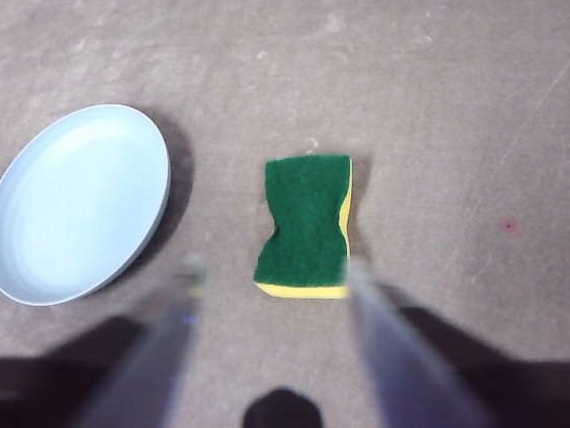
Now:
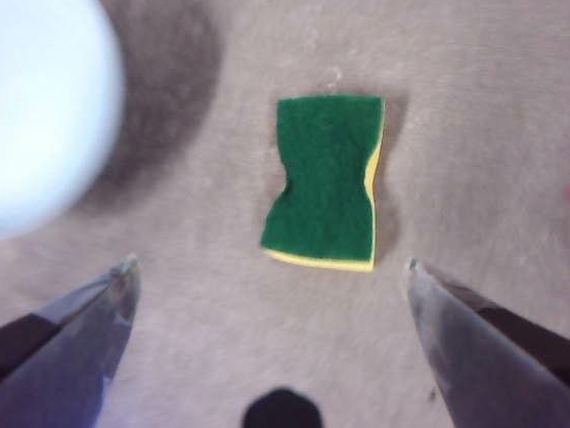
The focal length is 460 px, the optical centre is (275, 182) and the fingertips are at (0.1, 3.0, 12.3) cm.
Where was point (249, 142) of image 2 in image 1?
[242, 201]
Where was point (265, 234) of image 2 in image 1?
[257, 270]
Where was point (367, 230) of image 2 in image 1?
[343, 260]
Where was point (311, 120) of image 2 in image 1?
[293, 175]
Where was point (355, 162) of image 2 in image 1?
[330, 206]
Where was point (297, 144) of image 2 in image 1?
[282, 195]
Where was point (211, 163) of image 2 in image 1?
[210, 220]
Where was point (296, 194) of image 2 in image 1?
[283, 235]
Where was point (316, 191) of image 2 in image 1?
[300, 231]
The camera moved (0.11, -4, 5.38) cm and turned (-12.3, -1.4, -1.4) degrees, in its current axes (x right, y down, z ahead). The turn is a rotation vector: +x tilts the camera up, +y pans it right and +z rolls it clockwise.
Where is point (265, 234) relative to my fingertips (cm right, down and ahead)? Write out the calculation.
Same point in image 1: (257, 270)
Lens distortion: small
Without the rotation = (257, 270) rotated by (12.3, 1.4, 1.4) degrees = (268, 170)
Parallax in y = 170 − 234 = -64 px
Pixels from centre = 170 − 182 = -12 px
Depth = (focal length × move down − pixels from centre × move ahead) / parallax = (460 × (-4) − (-12) × 5.38) / (-64) = (-1840 − (-64.56)) / (-64) = -1775.44 / (-64) = 27.7 cm
Right of the camera = (x − centre x) × depth / focal length = (265 − 275) × 27.7 / 460 = -0.6 cm
Down from the camera = (y − centre y) × depth / focal length = (234 − 182) × 27.7 / 460 = 3.1 cm
Offset = (right, down, depth) − fingertips = (-0.6, 3.1, 27.7) − (0.1, 3.0, 12.3) = (-0.7, 0.1, 15.4) cm
Between the fingers? no
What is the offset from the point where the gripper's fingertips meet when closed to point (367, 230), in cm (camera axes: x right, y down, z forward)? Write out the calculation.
Same point in image 1: (343, 260)
Lens distortion: small
Without the rotation = (343, 260) rotated by (12.3, 1.4, 1.4) degrees = (353, 162)
Parallax in y = 162 − 230 = -68 px
Pixels from centre = 162 − 182 = -20 px
Depth = (focal length × move down − pixels from centre × move ahead) / parallax = (460 × (-4) − (-20) × 5.38) / (-68) = (-1840 − (-107.6)) / (-68) = -1732.4 / (-68) = 25.5 cm
Right of the camera = (x − centre x) × depth / focal length = (367 − 275) × 25.5 / 460 = 5.1 cm
Down from the camera = (y − centre y) × depth / focal length = (230 − 182) × 25.5 / 460 = 2.7 cm
Offset = (right, down, depth) − fingertips = (5.1, 2.7, 25.5) − (0.1, 3.0, 12.3) = (5.0, -0.3, 13.2) cm
Between the fingers? no
